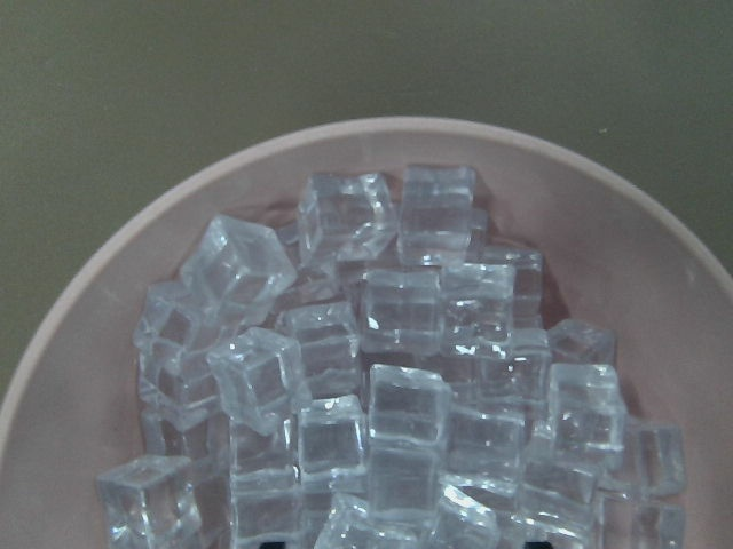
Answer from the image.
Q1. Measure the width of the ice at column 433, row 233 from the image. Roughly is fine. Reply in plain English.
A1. The ice at column 433, row 233: about 2 cm.

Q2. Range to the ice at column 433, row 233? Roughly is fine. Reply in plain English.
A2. Close to 16 cm.

